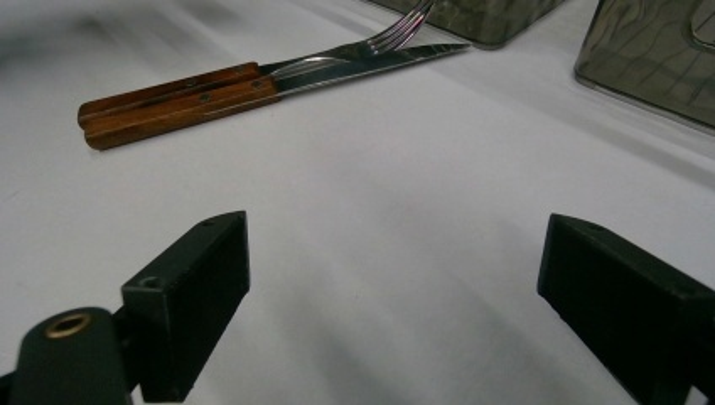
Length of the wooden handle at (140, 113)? 9.7cm
